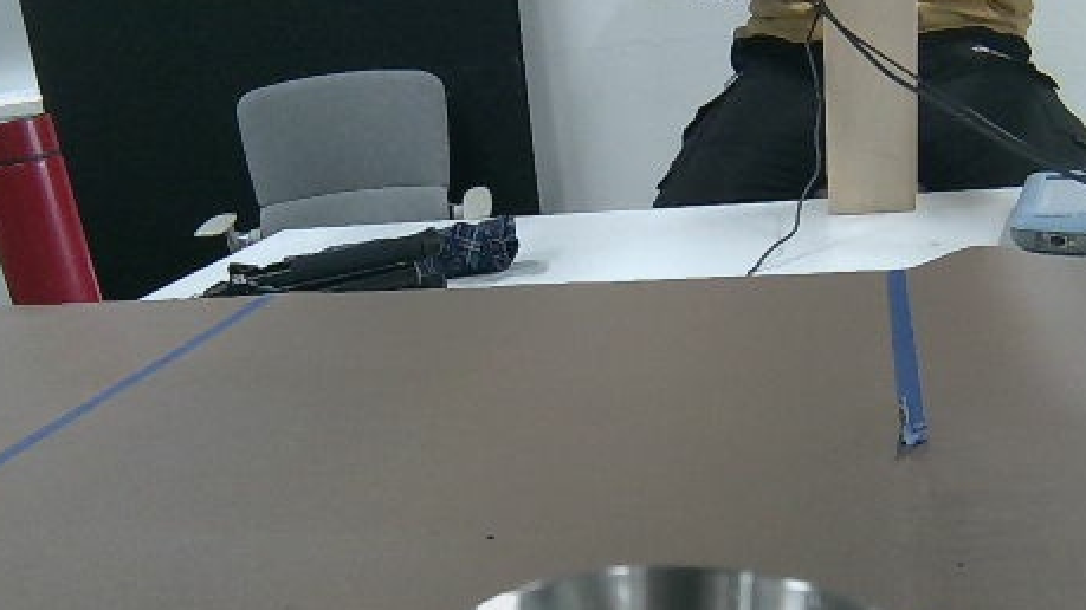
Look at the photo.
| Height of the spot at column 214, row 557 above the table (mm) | 0 |
